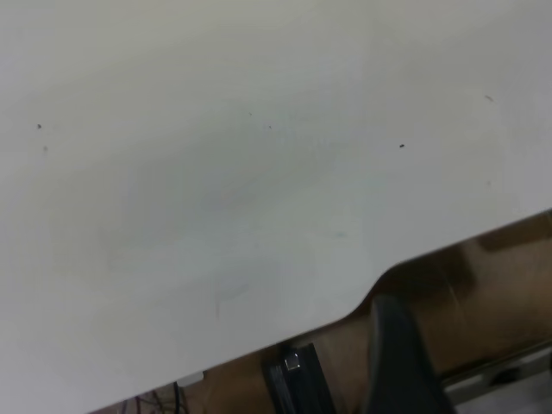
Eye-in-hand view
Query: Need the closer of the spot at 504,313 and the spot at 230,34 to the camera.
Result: The spot at 230,34
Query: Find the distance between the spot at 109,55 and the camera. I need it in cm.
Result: 44.8cm
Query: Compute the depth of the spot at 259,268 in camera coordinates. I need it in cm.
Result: 40.6cm
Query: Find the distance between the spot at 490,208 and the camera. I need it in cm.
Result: 41.5cm
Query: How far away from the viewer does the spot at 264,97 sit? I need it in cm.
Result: 43.9cm
